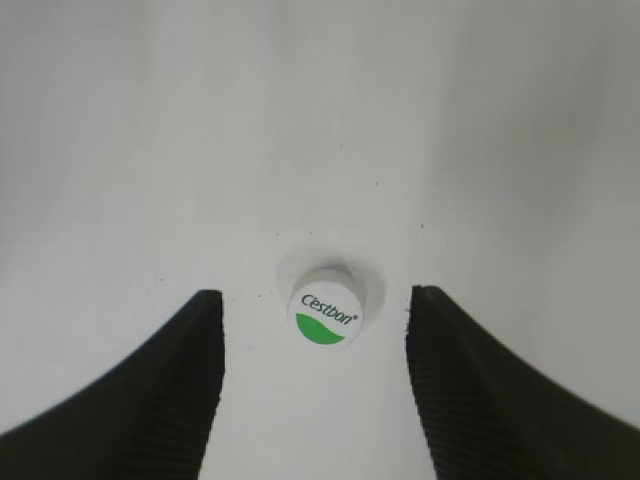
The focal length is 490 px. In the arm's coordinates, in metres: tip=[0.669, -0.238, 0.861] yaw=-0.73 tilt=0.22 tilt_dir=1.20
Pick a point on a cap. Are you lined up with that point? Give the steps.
Cap: at (326, 316)
Where the gripper would land: (323, 279)
Gap right in the picture ~ 0.001 m
Gap up in the picture ~ -0.012 m
Picture right, in the arm's axes = (cos(yaw), sin(yaw)) = (cos(-0.73), sin(-0.73)) = (0.745, -0.667)
Picture up, in the arm's axes = (-sin(yaw), cos(yaw)) = (0.667, 0.745)
Move = gap right * picture right + gap up * picture up = 0.001 * (0.745, -0.667) + (-0.012) * (0.667, 0.745) = (-0.007, -0.010) m
Target = tip + move = (0.669, -0.238) + (-0.007, -0.010) = (0.662, -0.248) m
Distance to move = sqrt((-0.007)**2 + (-0.010)**2) = 0.012 m
Lined up (within 0.02 m)? 0.012 < 0.02, so yes
